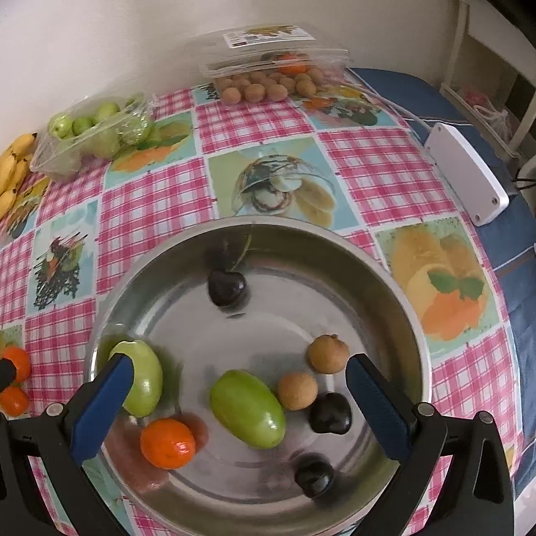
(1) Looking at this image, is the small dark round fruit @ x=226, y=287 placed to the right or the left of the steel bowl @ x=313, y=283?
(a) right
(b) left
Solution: b
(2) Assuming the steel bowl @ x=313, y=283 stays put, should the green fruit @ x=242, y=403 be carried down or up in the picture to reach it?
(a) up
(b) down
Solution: a
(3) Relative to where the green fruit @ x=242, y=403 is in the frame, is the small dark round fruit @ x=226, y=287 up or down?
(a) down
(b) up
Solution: b
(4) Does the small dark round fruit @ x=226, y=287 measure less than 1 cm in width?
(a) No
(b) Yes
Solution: a
